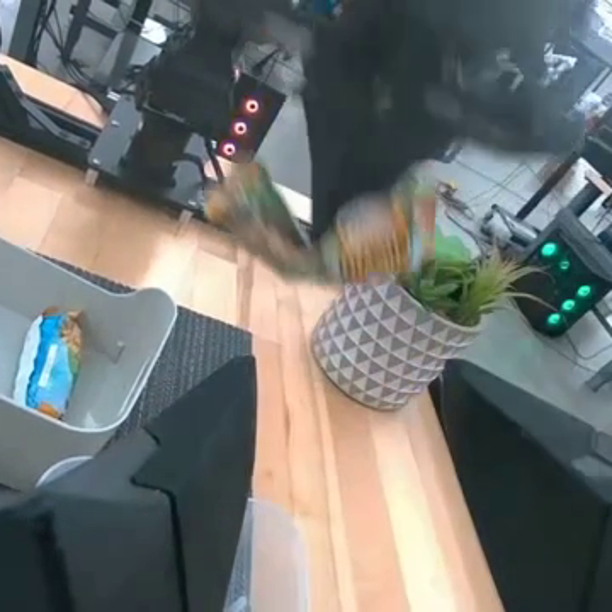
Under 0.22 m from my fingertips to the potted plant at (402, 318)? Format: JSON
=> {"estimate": false}
